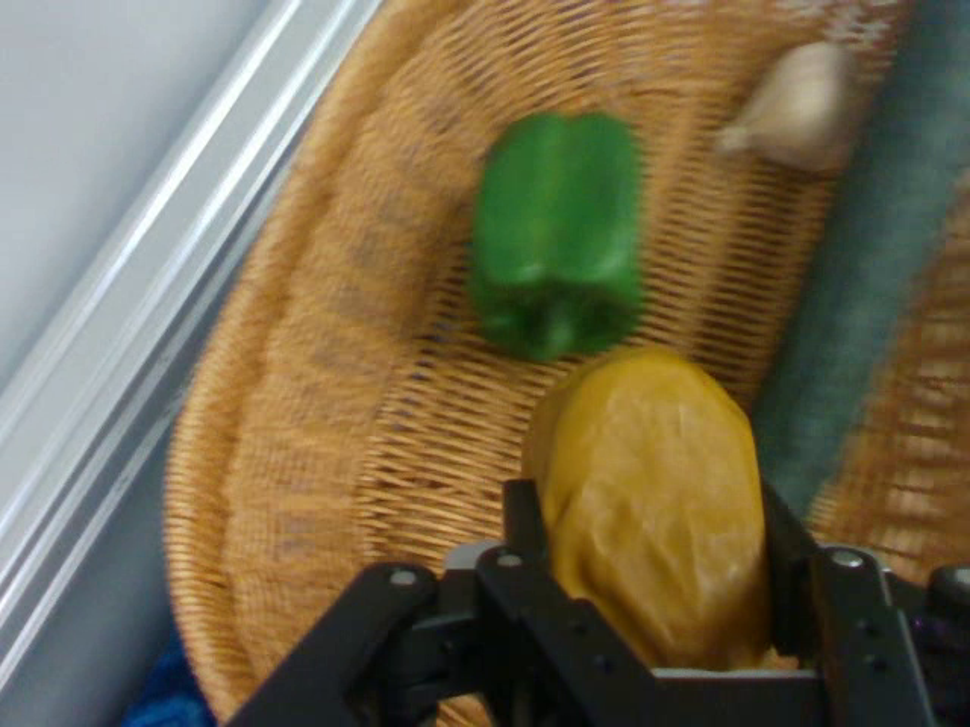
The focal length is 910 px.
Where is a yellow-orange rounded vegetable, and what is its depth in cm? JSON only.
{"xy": [652, 494], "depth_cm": 15.7}
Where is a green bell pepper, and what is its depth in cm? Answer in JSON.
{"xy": [558, 232], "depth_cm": 31.0}
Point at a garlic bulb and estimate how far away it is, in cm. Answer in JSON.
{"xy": [791, 105], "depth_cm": 34.5}
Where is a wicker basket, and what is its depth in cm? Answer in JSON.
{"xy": [302, 455], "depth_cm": 34.5}
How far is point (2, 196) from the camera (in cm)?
40.2
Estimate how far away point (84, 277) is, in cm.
43.5
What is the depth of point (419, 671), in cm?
12.8
